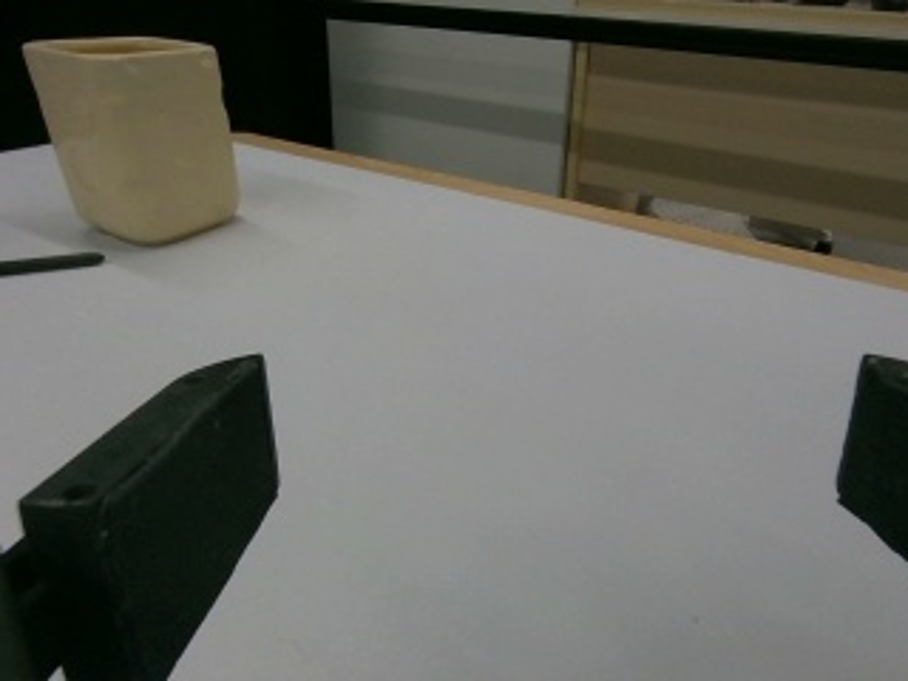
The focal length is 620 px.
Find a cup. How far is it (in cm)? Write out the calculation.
Position in the image: (137, 134)
Opposite edges: (55, 151), (228, 119)
Apparent size = sqrt((228 - 55)^2 + (151 - 119)^2) = 176 px
Actual size: about 10.1 cm
Depth = focal length * actual size / apparent size = 620 * 10.1 / 176 = 35.6 cm
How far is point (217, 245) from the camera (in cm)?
38.5
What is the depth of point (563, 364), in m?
0.282
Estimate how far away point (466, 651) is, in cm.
16.0
